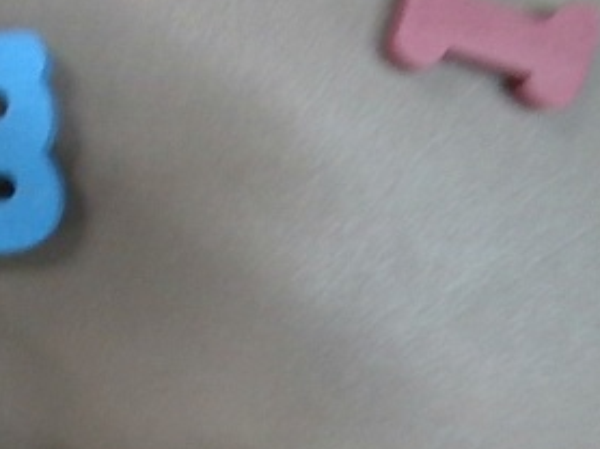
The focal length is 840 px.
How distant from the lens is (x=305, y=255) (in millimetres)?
149

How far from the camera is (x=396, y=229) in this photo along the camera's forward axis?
0.495ft

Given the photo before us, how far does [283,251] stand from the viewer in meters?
0.15

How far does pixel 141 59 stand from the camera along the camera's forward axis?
14.4 centimetres

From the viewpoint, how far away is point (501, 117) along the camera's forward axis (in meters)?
0.15

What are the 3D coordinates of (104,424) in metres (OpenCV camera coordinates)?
(-0.035, 0.036, 0.146)

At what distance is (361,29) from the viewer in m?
0.15

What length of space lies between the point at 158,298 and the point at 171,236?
0.037 feet

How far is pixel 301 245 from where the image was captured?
14.9cm

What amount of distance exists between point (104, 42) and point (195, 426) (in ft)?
0.23

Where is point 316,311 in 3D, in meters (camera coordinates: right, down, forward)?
(0.003, 0.016, 0.150)

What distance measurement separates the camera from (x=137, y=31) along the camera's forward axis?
0.14 meters

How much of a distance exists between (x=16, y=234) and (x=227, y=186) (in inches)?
1.47

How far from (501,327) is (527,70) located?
0.04 meters

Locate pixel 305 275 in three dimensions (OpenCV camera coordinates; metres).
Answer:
(0.001, 0.009, 0.149)

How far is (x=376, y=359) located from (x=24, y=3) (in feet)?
0.29

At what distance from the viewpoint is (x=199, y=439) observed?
148 mm

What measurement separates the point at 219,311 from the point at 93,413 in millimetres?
29
